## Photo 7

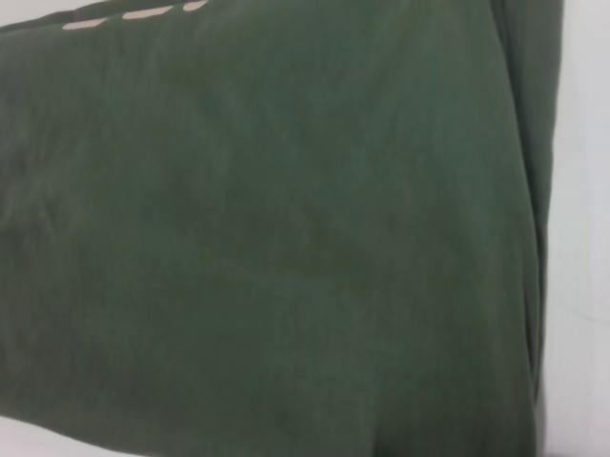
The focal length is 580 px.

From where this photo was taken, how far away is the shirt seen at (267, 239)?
26.0 centimetres

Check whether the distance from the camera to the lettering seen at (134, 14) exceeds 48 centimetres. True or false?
False

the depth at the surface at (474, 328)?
21.8 centimetres

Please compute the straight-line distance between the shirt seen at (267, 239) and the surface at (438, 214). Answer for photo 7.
7.7 centimetres

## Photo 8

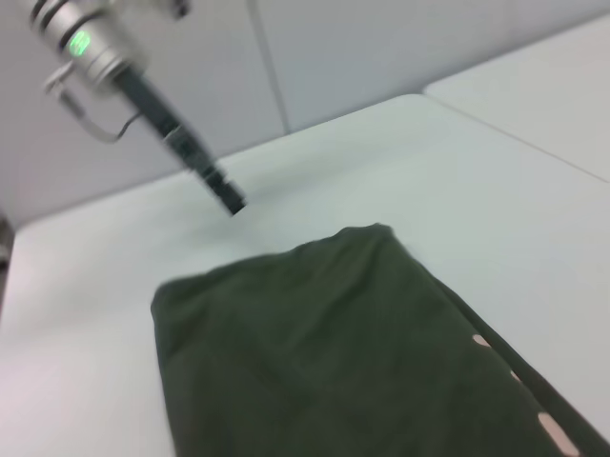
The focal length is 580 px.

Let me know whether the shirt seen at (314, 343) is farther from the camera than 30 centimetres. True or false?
True

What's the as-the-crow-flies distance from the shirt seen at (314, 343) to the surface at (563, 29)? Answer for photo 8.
78.5 centimetres

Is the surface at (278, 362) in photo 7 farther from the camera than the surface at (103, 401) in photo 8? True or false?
False

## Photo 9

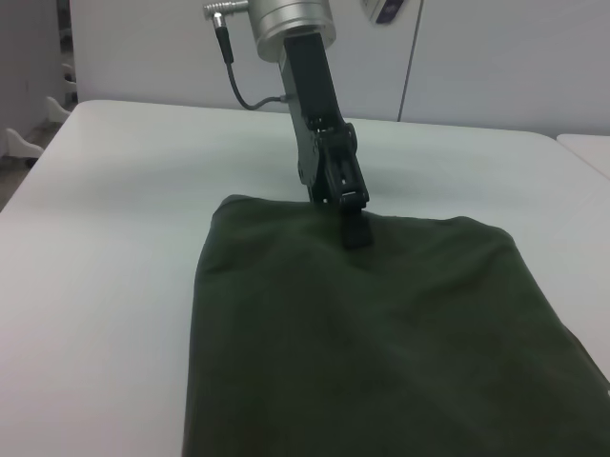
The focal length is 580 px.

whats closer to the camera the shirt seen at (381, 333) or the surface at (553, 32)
The shirt seen at (381, 333)

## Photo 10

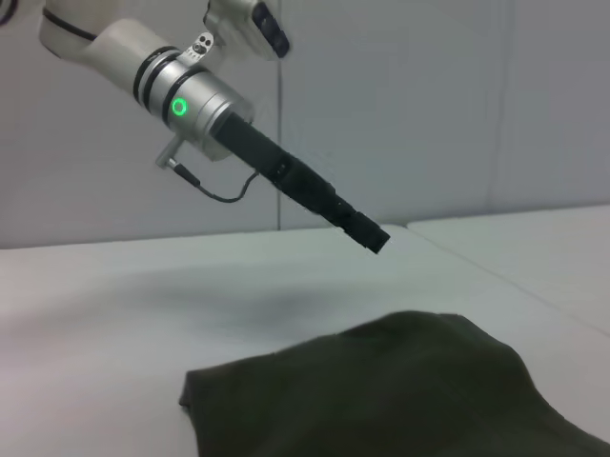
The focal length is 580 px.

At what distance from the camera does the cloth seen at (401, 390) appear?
45.2 centimetres

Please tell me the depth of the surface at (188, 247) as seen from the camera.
81.9 centimetres

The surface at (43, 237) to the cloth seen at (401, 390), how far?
58.0 centimetres

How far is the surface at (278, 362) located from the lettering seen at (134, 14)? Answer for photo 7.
21.7 centimetres

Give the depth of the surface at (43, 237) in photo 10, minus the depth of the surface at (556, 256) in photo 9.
32.3 centimetres

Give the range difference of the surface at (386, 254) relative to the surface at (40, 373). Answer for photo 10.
33.0 centimetres

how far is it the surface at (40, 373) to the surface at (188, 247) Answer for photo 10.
35.4 centimetres

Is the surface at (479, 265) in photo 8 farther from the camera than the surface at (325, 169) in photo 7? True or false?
True

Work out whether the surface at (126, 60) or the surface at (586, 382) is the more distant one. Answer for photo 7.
The surface at (126, 60)

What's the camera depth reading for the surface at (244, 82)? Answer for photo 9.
74.7 centimetres

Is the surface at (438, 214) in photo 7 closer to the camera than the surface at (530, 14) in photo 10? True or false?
True

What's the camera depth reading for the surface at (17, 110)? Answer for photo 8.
74.6 centimetres

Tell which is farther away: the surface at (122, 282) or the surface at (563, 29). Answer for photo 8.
The surface at (563, 29)

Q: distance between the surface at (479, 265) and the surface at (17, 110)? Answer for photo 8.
60.3 centimetres

